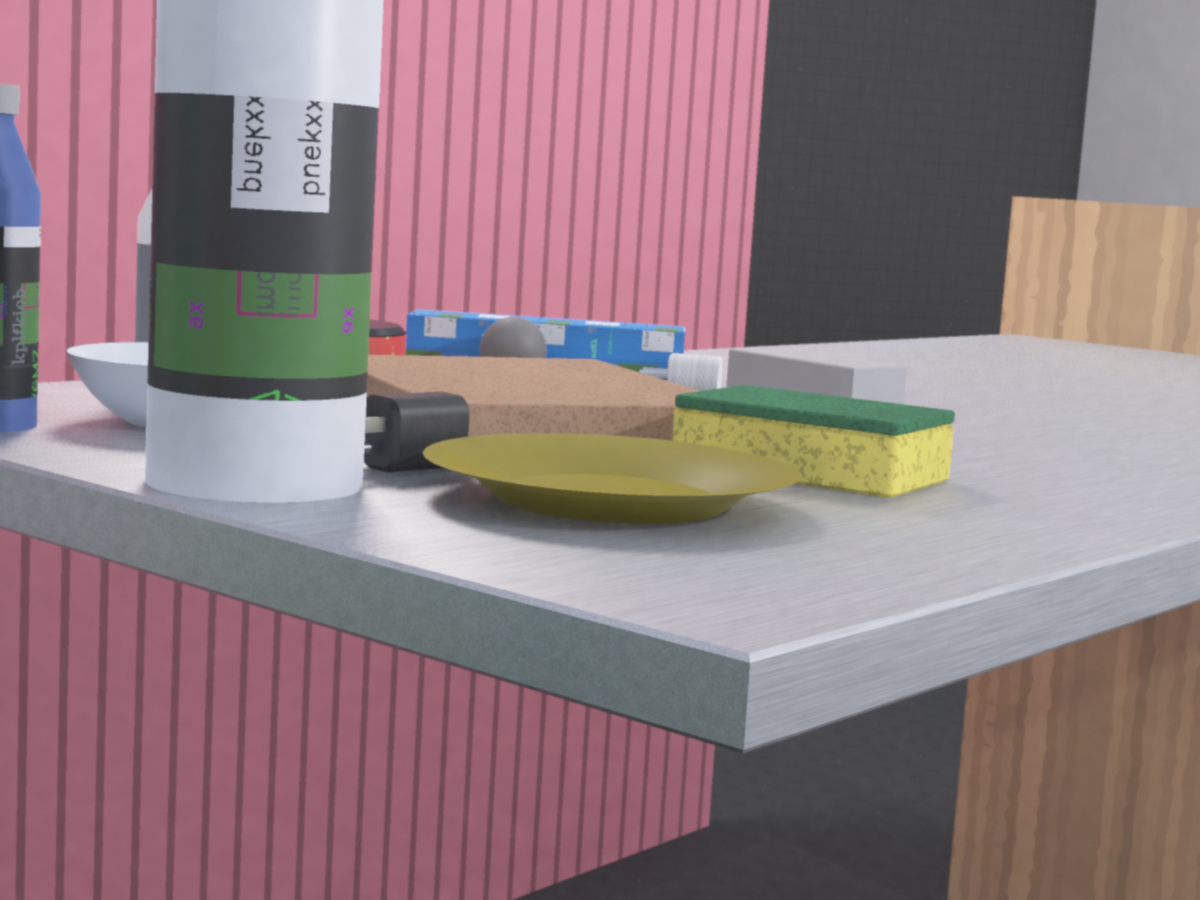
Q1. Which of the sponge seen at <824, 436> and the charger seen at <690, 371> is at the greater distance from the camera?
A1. The charger sits farther back.

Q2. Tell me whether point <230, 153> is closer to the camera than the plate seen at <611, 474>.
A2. Yes

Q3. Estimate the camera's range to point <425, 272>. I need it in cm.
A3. 173.7 centimetres or so.

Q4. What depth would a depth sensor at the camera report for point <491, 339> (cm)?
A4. It's roughly 115.3 centimetres from the lens.

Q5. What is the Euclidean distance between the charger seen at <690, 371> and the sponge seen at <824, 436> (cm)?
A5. Close to 32.7 centimetres.

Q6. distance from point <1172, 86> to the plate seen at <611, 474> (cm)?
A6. Looks like 372.3 centimetres.

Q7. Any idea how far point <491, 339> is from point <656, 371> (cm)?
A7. Best guess: 10.6 centimetres.

